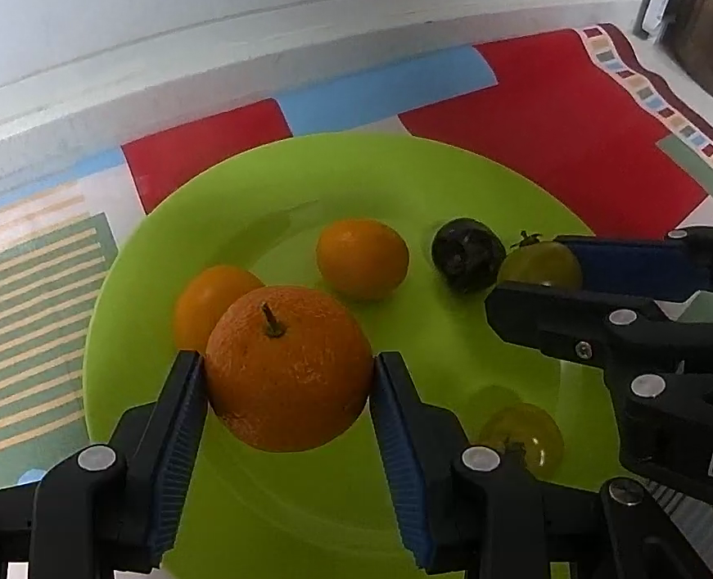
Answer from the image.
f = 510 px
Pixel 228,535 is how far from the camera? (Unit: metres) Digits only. 0.134
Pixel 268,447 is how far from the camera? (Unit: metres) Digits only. 0.110
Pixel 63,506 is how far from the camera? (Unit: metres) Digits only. 0.061
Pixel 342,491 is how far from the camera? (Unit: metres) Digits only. 0.155
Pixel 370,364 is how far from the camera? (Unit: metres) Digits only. 0.115
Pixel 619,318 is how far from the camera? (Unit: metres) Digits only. 0.106
